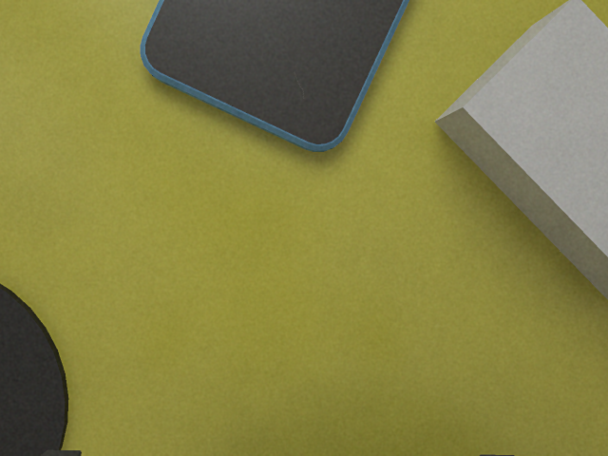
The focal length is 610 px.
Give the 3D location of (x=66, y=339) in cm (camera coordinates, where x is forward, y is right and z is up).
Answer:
(20.7, -8.1, -3.8)

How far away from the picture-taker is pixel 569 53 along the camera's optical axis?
183 mm

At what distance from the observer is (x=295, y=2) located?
19.9cm

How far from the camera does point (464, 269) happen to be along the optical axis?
0.703 ft

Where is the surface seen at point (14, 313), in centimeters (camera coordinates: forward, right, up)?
(20.1, -9.7, -2.9)

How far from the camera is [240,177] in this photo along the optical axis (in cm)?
20.8

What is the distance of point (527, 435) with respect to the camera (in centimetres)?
21.8

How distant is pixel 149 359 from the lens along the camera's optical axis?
0.21 m

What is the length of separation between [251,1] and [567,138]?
0.11 m

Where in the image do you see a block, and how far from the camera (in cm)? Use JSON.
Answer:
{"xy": [582, 153], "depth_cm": 18.4}

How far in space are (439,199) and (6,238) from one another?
0.15 meters

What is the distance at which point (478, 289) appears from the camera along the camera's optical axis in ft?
0.70

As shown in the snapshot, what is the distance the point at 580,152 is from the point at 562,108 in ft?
0.05

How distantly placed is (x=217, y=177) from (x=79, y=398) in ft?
0.29

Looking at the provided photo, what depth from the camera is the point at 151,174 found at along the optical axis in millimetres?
207
